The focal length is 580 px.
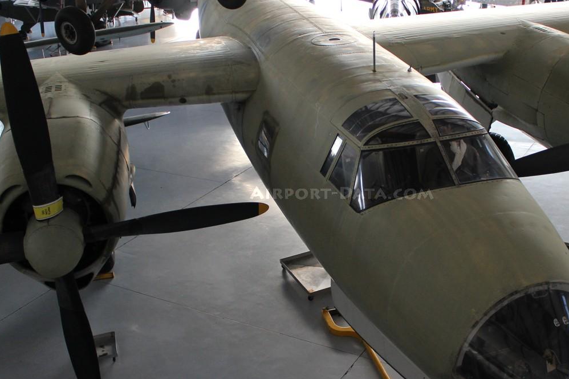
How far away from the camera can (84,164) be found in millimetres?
6644

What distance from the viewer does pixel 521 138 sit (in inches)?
582

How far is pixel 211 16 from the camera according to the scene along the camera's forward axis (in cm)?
1272

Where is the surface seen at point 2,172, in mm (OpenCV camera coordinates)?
(-3048, -185, 6623)

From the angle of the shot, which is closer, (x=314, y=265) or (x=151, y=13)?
(x=314, y=265)

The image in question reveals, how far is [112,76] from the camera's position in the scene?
904cm

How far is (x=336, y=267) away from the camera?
18.0ft

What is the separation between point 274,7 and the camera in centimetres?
1029

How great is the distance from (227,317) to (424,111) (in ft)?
15.6

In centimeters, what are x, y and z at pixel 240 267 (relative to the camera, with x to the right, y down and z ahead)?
(-76, 135, 1017)

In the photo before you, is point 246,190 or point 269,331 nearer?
point 269,331

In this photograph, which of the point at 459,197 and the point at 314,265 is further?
the point at 314,265

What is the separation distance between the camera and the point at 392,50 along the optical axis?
10097mm

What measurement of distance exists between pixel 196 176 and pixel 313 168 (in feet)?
26.3

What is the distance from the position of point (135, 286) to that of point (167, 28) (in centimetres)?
2407

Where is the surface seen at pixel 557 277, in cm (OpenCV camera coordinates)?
(209, 68, 424)

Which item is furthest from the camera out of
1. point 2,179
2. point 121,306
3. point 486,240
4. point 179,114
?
point 179,114

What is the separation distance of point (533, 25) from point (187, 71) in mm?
6107

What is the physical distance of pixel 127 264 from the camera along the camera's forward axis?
10.5m

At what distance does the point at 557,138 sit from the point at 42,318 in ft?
27.5

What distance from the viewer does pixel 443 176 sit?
16.8 feet

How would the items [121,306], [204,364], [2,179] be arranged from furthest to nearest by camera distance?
[121,306] > [204,364] > [2,179]

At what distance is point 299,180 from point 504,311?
289 centimetres
